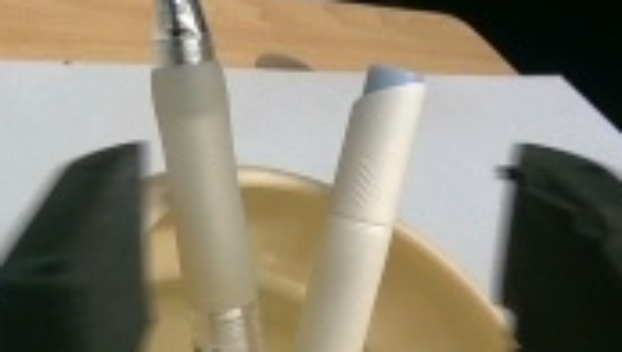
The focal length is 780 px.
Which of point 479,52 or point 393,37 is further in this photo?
point 479,52

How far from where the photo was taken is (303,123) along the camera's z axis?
0.360 meters

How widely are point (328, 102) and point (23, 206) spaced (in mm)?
183

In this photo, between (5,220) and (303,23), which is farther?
(303,23)

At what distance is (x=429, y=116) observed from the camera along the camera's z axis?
432 mm

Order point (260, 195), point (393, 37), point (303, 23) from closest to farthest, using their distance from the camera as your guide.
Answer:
1. point (260, 195)
2. point (303, 23)
3. point (393, 37)

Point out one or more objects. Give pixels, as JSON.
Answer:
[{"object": "frosted clear pen", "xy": [203, 220]}]

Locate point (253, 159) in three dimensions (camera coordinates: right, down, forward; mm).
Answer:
(-24, -7, 321)

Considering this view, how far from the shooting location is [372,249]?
0.439ft

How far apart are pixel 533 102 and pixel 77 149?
13.38 inches

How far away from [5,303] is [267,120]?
0.281m

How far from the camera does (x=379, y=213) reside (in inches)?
5.28

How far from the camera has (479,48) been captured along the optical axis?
23.85 inches

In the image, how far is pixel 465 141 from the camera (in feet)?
1.416

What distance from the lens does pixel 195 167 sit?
0.326 ft

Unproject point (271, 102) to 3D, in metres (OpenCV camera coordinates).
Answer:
(-0.019, -0.034, 0.360)

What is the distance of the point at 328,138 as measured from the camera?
0.362m

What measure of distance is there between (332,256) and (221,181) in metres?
0.039
